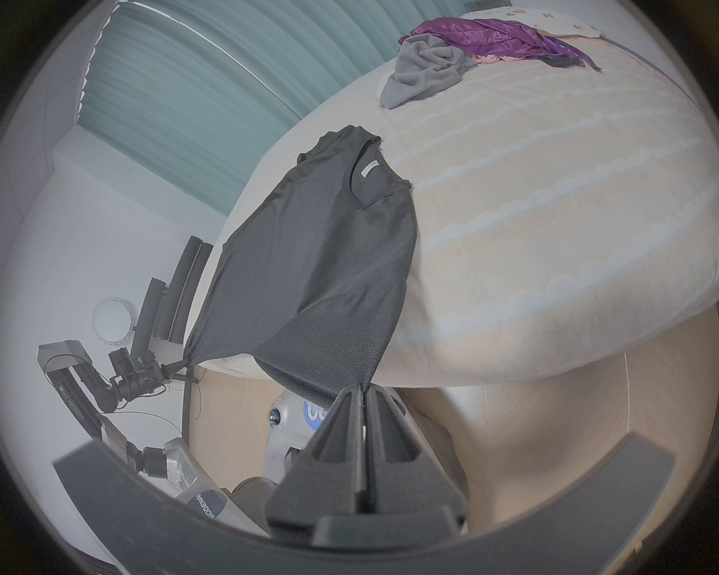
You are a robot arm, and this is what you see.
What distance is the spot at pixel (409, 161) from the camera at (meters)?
about 0.225 m
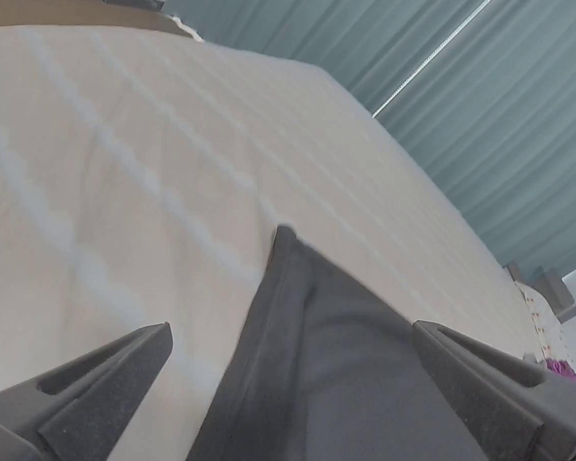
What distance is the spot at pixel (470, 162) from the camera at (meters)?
about 1.196 m
